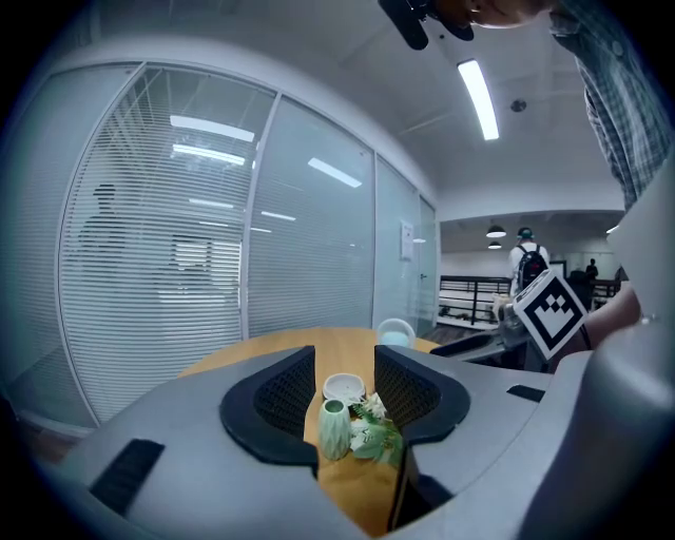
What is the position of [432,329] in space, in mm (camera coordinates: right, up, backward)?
(1668, -1105, -2589)

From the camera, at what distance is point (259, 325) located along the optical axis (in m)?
0.800

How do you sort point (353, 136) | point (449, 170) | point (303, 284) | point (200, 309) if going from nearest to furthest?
point (200, 309), point (303, 284), point (353, 136), point (449, 170)

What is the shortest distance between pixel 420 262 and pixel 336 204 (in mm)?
1564

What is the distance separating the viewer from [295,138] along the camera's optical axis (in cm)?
89.4

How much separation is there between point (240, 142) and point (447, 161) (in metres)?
3.574

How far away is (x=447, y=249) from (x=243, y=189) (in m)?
4.153

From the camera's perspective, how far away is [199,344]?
586 mm

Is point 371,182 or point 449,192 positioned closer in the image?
point 371,182

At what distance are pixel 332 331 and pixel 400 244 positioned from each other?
1.327 m

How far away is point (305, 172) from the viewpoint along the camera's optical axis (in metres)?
0.964

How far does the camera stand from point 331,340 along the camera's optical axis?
71.3 centimetres

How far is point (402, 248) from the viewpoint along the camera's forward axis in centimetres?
178.9

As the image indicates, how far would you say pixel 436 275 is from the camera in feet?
8.542

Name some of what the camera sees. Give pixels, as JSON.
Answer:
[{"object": "vase", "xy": [334, 428]}]

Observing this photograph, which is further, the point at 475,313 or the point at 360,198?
the point at 475,313

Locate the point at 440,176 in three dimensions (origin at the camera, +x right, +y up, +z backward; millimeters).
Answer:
(1988, 1879, -2653)

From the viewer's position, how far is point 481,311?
2483mm
